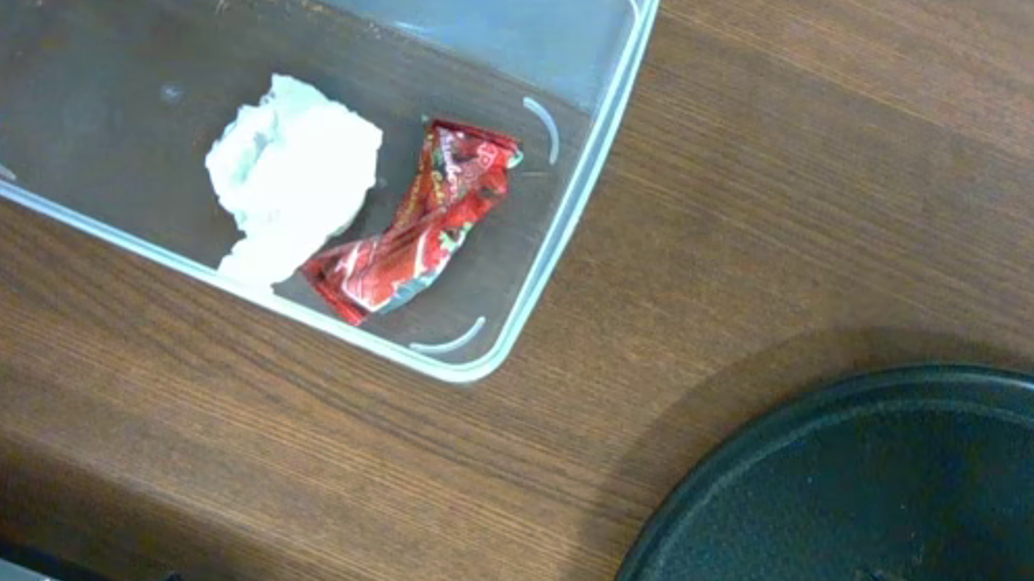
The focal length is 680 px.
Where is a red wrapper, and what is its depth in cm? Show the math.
Location: (368, 274)
Opposite edges: (336, 309), (494, 133)
Apparent size = √((494 − 336)² + (309 − 133)²) = 237 px
Physical size ≈ 11.1 cm
Distance from the camera = focal length × physical size / apparent size = 680 × 11.1 / 237 = 31.8 cm
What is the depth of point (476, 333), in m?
0.329
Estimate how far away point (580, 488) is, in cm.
32.1
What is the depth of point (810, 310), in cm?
34.2
